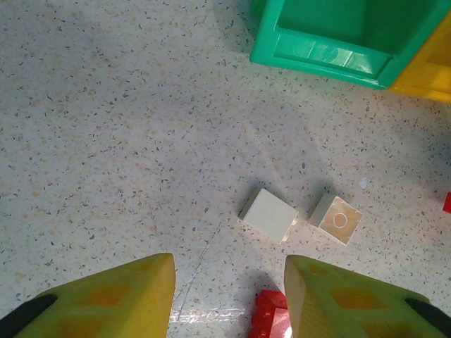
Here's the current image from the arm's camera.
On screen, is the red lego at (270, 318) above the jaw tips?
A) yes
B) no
B
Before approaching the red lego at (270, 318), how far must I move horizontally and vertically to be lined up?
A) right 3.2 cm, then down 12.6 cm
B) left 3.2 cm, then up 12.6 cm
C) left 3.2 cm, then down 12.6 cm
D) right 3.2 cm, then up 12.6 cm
A
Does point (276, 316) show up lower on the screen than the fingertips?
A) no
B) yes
B
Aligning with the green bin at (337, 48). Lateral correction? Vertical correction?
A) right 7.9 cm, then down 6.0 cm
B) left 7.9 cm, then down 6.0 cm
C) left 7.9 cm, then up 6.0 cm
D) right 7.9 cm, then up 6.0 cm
D
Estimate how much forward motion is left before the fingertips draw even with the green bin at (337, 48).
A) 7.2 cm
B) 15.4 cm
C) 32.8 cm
B
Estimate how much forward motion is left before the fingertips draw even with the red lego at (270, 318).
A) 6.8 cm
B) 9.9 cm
A
